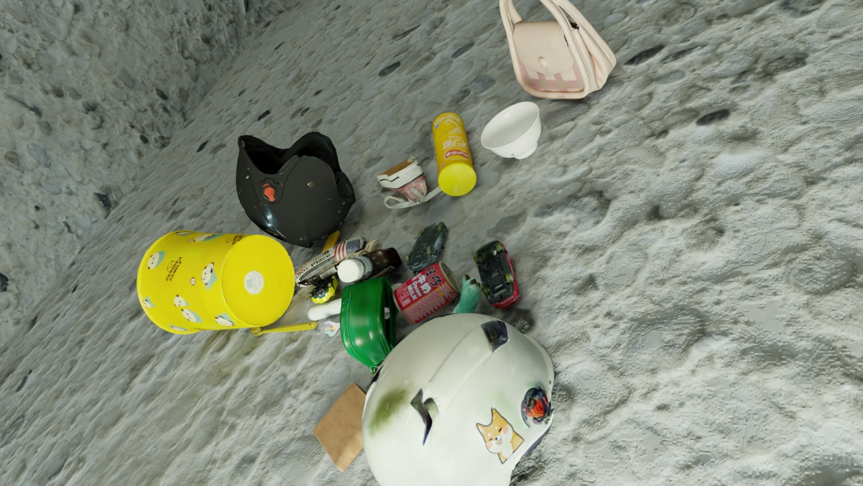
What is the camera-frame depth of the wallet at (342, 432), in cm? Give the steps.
Edge pixels: (365, 393), (322, 446)
Physical span parallel to the image plane: about 10.3 cm
Apparent span = sqrt((365 - 322)^2 + (446 - 393)^2) = 68 px
Focal length: about 620 px
Distance from the camera = focal length * physical span / apparent span = 620 * 10.3 / 68 = 93.9 cm
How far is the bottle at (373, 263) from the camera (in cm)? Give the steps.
Edge pixels: (337, 273), (400, 257)
Physical span parallel to the image plane: about 11.0 cm
Apparent span = sqrt((400 - 337)^2 + (273 - 257)^2) = 65 px
Distance from the camera = focal length * physical span / apparent span = 620 * 11.0 / 65 = 104.9 cm
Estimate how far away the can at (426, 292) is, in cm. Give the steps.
Edge pixels: (400, 311), (454, 274)
Physical span parallel to the image plane: about 10.3 cm
Apparent span = sqrt((454 - 400)^2 + (311 - 274)^2) = 65 px
Distance from the camera = focal length * physical span / apparent span = 620 * 10.3 / 65 = 98.2 cm
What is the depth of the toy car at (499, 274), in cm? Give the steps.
Edge pixels: (489, 242), (507, 308)
Physical span parallel to the image plane: about 10.3 cm
Apparent span = sqrt((507 - 489)^2 + (308 - 242)^2) = 68 px
Distance from the camera = focal length * physical span / apparent span = 620 * 10.3 / 68 = 93.9 cm
